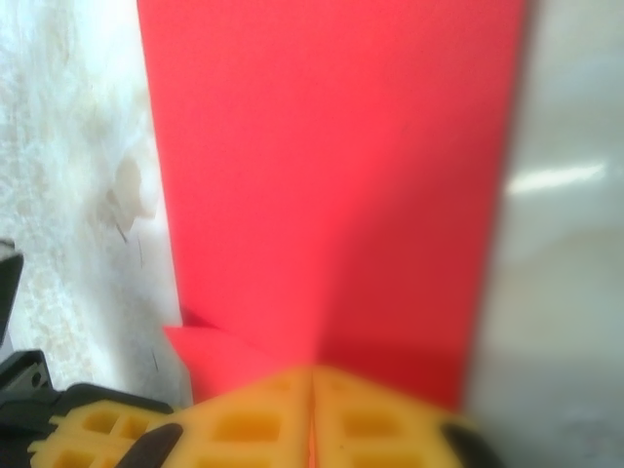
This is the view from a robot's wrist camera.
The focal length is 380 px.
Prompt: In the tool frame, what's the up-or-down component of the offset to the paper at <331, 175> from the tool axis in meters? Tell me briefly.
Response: You need 0.050m up.

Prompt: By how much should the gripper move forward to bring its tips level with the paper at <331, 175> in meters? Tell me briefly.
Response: 0.009m in the pointing direction.

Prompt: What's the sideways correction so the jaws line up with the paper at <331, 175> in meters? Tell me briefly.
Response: Probably 0.003m to the right.

